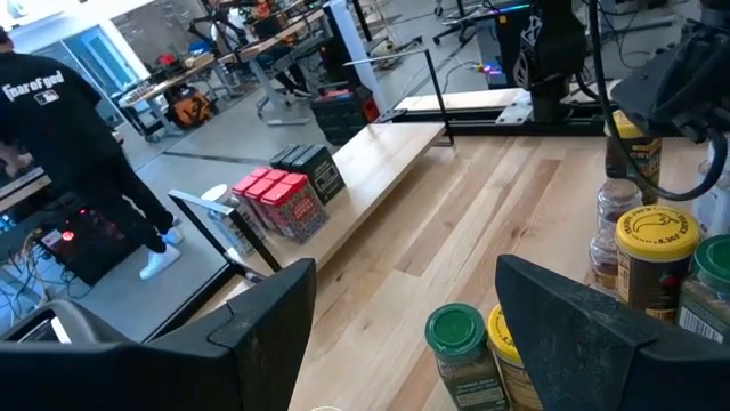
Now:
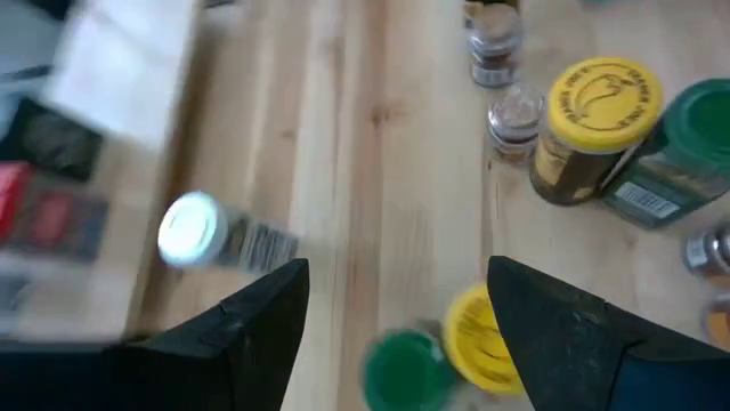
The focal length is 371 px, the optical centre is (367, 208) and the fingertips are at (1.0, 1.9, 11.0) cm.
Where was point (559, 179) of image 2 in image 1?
[629, 292]
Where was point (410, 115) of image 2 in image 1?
[539, 238]
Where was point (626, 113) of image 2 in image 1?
[666, 236]
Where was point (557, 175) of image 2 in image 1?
[627, 287]
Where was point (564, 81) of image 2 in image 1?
[631, 212]
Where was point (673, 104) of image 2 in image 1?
[702, 243]
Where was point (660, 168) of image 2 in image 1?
[697, 289]
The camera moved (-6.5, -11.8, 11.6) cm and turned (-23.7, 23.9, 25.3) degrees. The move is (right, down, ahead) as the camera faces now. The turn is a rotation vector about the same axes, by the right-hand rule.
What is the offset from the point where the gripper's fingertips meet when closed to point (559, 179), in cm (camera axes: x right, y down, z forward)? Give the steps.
Match in image 1: (629, 292)
Lens distortion: small
Without the rotation = (629, 292) rotated by (23.7, -23.9, -25.3) degrees = (427, 64)
Shift in x = 427 - 559 = -132 px
Pixels from centre = 427 - 367 = 60 px
Depth = (focal length * move right - pixels from centre * move ahead) / shift = (371 * (-6.5) - 60 * 11.6) / (-132) = (-2411.5 - 696) / (-132) = -3107.5 / (-132) = 23.5 cm
Right of the camera = (x - centre x) * depth / focal length = (559 - 367) * 23.5 / 371 = 12.2 cm
Down from the camera = (y - centre y) * depth / focal length = (179 - 208) * 23.5 / 371 = -1.8 cm
From the fingertips = (right, down, depth) - fingertips = (12.2, -1.8, 23.5) - (1.0, 1.9, 11.0) = (11.2, -3.7, 12.5) cm
Is that point where the fingertips would close? no
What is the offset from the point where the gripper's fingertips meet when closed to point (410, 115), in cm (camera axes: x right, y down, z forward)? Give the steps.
Match in image 1: (539, 238)
Lens distortion: small
Without the rotation = (539, 238) rotated by (23.7, -23.9, -25.3) degrees = (345, 43)
Shift in y = 43 - 115 = -72 px
Pixels from centre = 43 - 208 = -165 px
Depth = (focal length * move down - pixels from centre * move ahead) / shift = (371 * (-11.8) - (-165) * 11.6) / (-72) = (-4377.8 - (-1914)) / (-72) = -2463.8 / (-72) = 34.2 cm
Right of the camera = (x - centre x) * depth / focal length = (410 - 367) * 34.2 / 371 = 4.0 cm
Down from the camera = (y - centre y) * depth / focal length = (115 - 208) * 34.2 / 371 = -8.6 cm
From the fingertips = (right, down, depth) - fingertips = (4.0, -8.6, 34.2) - (1.0, 1.9, 11.0) = (3.0, -10.5, 23.2) cm
Is that point where the fingertips would close? no
